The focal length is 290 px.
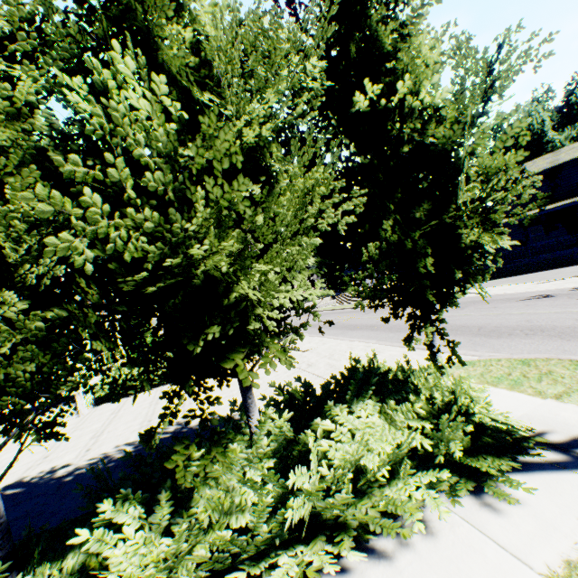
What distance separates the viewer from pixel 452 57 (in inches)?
173

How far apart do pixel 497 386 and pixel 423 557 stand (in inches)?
156

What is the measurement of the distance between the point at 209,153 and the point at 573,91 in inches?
3282

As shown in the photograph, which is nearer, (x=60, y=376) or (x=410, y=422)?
(x=60, y=376)

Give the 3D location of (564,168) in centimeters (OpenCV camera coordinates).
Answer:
(2340, -1023, 2452)

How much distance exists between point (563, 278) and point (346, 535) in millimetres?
19823

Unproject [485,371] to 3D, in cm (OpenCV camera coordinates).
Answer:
(426, 179, 627)

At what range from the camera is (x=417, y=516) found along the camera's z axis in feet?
9.50

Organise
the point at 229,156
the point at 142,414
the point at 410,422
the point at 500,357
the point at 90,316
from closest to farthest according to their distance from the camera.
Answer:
the point at 90,316 → the point at 229,156 → the point at 410,422 → the point at 500,357 → the point at 142,414

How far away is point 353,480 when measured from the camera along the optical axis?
3.28m

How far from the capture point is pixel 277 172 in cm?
294

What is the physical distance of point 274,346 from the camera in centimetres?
291

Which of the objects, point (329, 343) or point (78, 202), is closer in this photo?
point (78, 202)

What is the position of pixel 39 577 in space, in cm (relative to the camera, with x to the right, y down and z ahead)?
(-214, 247, 248)

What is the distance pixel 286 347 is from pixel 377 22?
4468 millimetres

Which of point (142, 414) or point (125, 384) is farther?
point (142, 414)

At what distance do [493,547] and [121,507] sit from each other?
133 inches

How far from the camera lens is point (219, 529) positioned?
107 inches

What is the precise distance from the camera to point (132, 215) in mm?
1855

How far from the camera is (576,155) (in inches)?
916

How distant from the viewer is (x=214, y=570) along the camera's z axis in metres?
2.72

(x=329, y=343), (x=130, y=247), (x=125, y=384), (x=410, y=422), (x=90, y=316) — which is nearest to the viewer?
(x=130, y=247)

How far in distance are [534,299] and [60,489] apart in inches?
672
